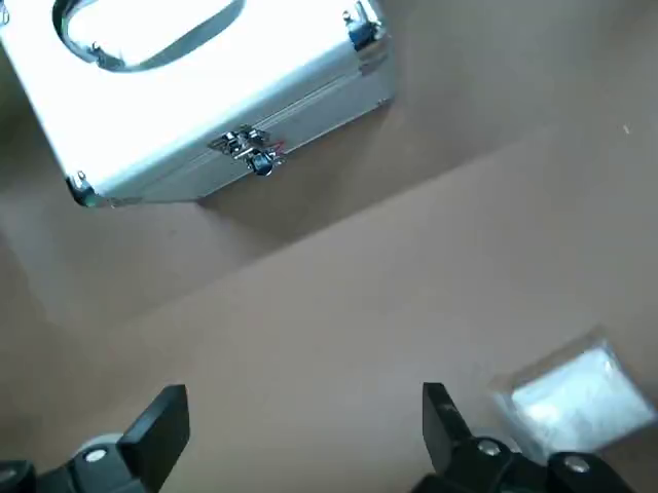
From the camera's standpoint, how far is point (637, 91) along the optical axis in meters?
0.34

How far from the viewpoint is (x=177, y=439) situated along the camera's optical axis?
132 mm

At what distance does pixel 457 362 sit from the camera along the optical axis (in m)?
0.40

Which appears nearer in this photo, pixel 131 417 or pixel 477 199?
pixel 477 199

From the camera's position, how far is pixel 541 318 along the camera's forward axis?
1.233ft

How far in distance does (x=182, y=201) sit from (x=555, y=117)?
0.36m

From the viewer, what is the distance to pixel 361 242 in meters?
0.40

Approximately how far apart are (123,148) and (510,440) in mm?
436

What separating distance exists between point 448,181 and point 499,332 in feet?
0.51

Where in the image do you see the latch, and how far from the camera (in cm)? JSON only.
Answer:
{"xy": [251, 148], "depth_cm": 29.6}

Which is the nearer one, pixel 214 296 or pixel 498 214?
pixel 498 214

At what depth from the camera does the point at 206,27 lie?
0.25 metres

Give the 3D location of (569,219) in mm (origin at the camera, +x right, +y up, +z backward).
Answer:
(217, 26, -359)

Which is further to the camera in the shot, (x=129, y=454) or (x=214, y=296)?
(x=214, y=296)

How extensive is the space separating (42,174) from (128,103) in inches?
11.76

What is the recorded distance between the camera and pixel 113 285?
477 millimetres

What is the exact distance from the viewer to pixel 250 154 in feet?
0.99

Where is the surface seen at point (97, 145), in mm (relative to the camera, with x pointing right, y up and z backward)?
(-164, 72, -277)
